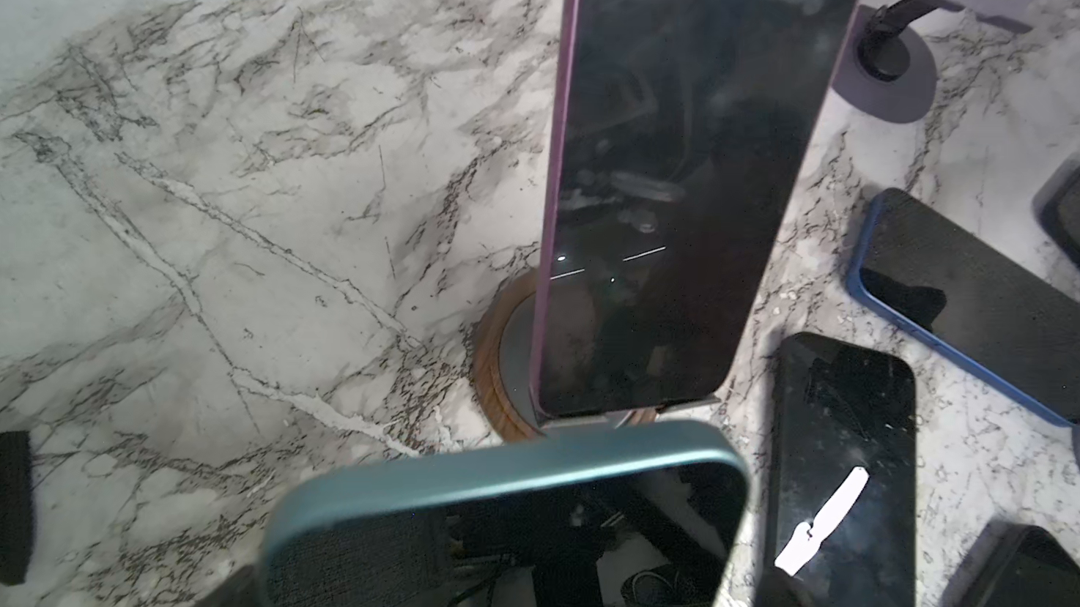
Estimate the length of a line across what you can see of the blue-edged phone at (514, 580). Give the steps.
Physical size ≈ 6.8 cm
Opposite edges: (261, 580), (719, 580)
Size in the image = 719 - 261 = 458 px
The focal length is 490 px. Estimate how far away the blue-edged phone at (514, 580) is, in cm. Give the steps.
Depth = focal length · physical size / size in the image = 490 · 6.8 / 458 = 7.3 cm
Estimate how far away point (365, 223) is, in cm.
24.1
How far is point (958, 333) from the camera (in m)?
0.264
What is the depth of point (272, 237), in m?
0.233
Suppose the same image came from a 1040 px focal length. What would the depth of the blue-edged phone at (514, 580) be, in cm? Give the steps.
Depth = focal length · physical size / size in the image = 1040 · 6.8 / 458 = 15.4 cm
